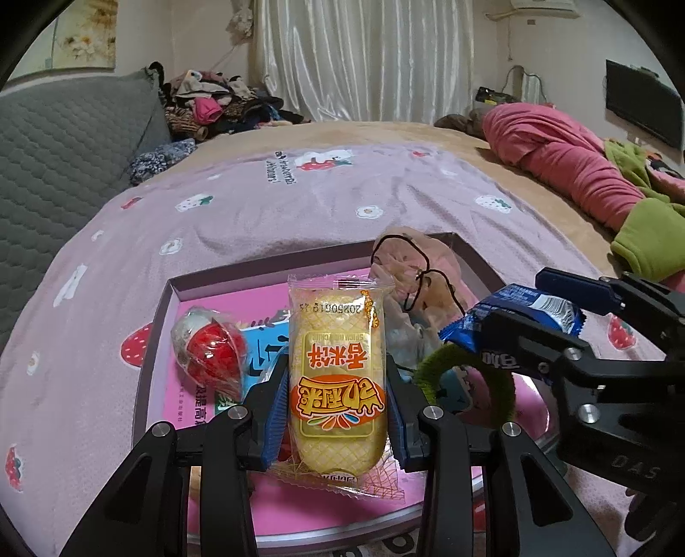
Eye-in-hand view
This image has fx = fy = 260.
Operator: distance from camera to the shallow pink-lined box at column 214, row 281 in cm? Answer in a sentence.
Robot: The shallow pink-lined box at column 214, row 281 sits about 23.6 centimetres away.
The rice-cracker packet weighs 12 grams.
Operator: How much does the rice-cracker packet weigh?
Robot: The rice-cracker packet weighs 12 grams.
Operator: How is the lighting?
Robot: Fairly bright, soft indoor light
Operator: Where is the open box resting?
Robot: The open box is on the bed, on top of a strawberry-print cover.
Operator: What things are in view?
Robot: In view are a bed with a strawberry-print cover, an open box, wrapped snacks, a drawstring pouch, black grippers, piled clothes, a curtain and a wall-mounted screen.
